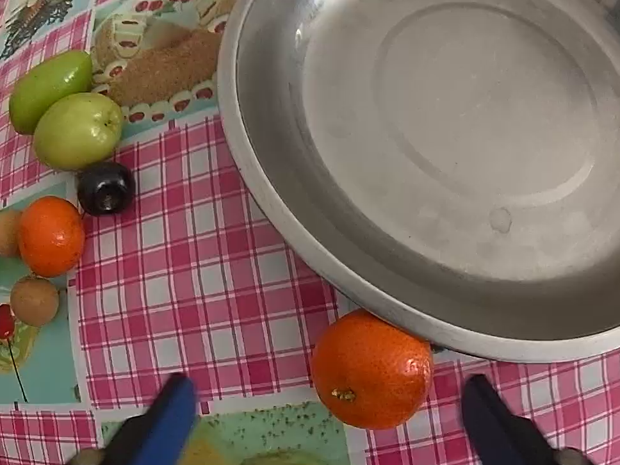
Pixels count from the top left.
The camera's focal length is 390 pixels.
will need to grip the orange at (371,370), how wide is it
Measure in centimeters. Roughly is fine. Tell me briefly. From the image, the width of the orange at (371,370) is estimated at 4 cm.
What's the straight distance from the metal plate at (463,118) over to the orange at (371,370), in centimeters? Roughly is fine. Tell me briefly. Going straight from the metal plate at (463,118) to the orange at (371,370) covers 12 cm.
What's the camera depth reading for the orange at (371,370), in centimeters? Roughly is fine. Tell me briefly. Looking through the camera, the orange at (371,370) is about 11 cm away.
